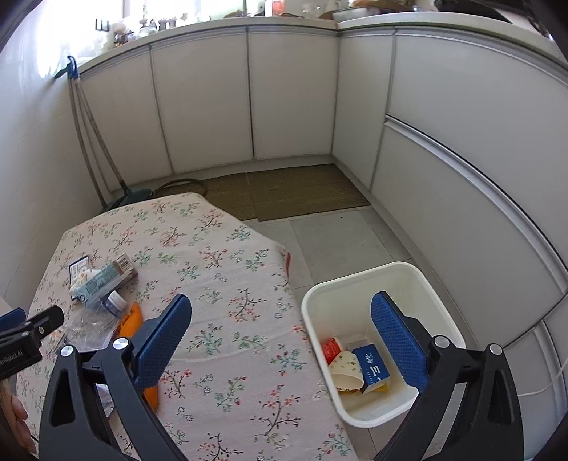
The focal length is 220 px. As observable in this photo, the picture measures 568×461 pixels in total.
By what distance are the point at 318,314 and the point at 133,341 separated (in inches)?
12.47

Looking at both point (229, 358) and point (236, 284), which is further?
point (236, 284)

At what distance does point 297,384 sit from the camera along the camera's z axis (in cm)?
22.4

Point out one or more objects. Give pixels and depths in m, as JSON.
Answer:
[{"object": "red-and-white cup", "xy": [331, 350], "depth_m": 0.430}, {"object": "white bin", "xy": [352, 302], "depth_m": 0.367}, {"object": "floral paper cup", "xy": [346, 370], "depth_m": 0.389}, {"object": "small blue box", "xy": [371, 368], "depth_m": 0.376}]

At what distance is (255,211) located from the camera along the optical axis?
904 mm

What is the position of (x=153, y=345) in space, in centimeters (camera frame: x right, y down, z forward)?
(-4.9, 4.3, 6.6)

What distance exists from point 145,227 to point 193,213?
116mm

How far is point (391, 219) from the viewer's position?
2.597ft

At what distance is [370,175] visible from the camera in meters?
0.824

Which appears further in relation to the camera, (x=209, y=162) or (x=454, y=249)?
(x=209, y=162)

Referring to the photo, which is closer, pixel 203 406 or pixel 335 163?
pixel 203 406

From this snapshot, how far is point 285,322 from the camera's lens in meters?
0.289

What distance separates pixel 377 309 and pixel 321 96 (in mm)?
1054

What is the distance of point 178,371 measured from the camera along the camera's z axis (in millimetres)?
229

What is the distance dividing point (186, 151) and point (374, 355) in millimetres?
1056

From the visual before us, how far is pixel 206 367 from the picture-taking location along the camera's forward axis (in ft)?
0.782

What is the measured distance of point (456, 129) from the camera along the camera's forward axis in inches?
15.00

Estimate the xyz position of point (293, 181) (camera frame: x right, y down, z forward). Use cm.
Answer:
(4.7, -23.5, 106.4)
